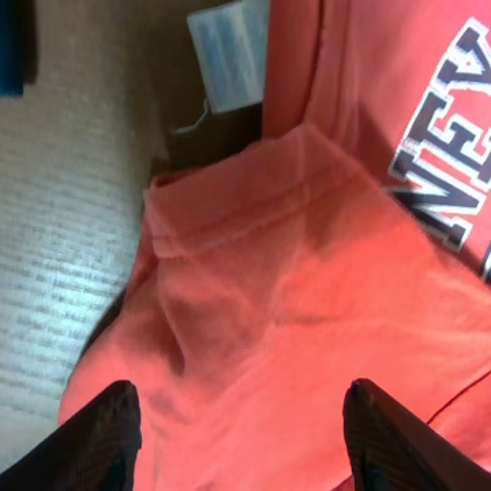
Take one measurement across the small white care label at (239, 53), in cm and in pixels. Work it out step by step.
Real size ≈ 2.3 cm
Opposite edges: (201, 64), (266, 47)
Size in the image = √((266 − 201)² + (64 − 47)²) = 67 px
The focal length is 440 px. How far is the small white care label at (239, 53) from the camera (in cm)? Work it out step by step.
Distance = focal length × real size / size in the image = 440 × 2.3 / 67 = 15.1 cm
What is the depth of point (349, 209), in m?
0.16
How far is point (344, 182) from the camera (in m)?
0.16
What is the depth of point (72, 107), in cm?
14.6
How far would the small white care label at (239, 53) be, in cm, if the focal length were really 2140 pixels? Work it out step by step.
Distance = focal length × real size / size in the image = 2140 × 2.3 / 67 = 73.5 cm
